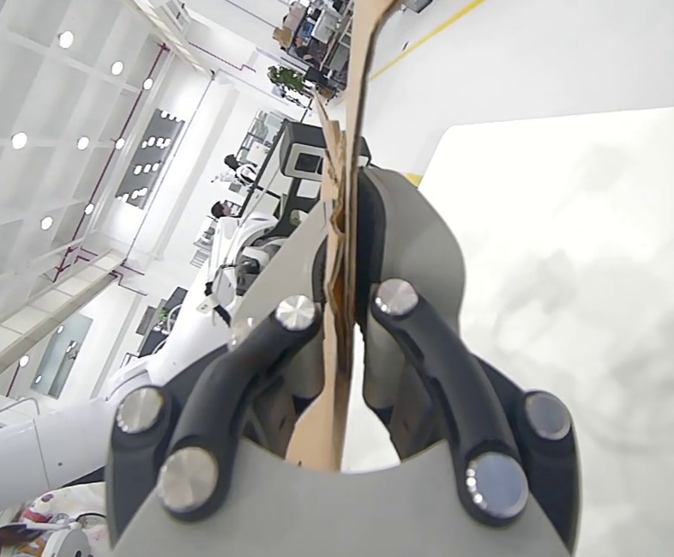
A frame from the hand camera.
What's the camera's distance to the spot at (376, 201) (m)?
Approx. 0.10 metres.
Which is nearer to us in this shot, the spot at (87, 131) or the spot at (165, 223)?
The spot at (87, 131).
What depth does the camera see the spot at (590, 479) at (m)?
Approx. 0.28 metres.
is the spot at (108, 33) nearer to camera compared to the spot at (663, 457)
Reply YES or NO.
NO.
Taking depth into account, what's the distance between the spot at (663, 457) and the spot at (590, 479) (m)?
Approx. 0.05 metres.
How far apart are the spot at (34, 291) and the spot at (108, 33) in real space, point to point (m)?
Approx. 3.90 metres.
